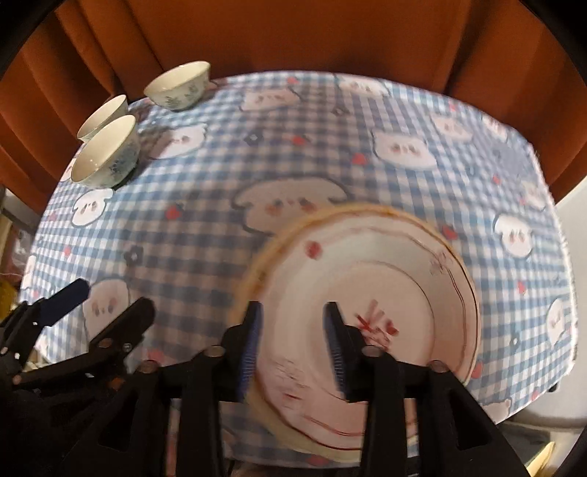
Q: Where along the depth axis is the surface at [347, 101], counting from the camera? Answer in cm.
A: 30.4 centimeters
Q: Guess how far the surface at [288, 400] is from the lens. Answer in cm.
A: 12.1 centimeters
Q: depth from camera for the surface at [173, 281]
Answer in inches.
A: 8.0 inches
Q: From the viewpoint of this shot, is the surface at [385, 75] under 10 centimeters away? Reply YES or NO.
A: NO
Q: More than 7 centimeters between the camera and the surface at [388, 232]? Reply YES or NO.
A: YES
